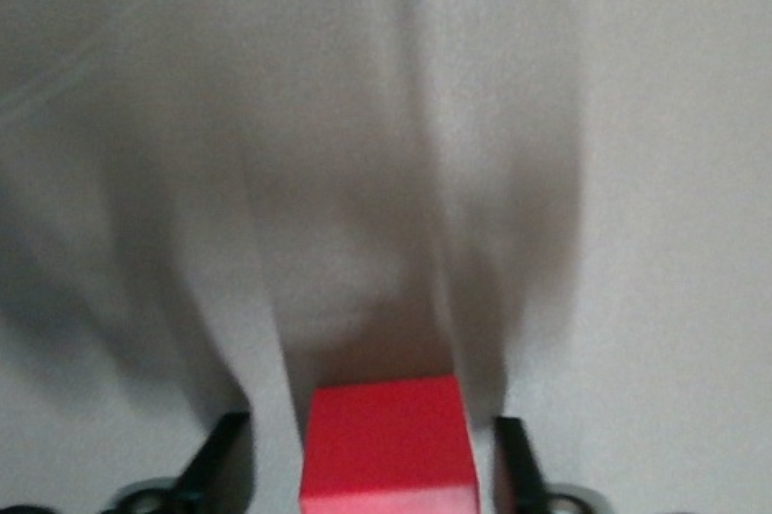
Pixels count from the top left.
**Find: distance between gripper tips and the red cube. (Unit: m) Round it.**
roughly 0.04 m

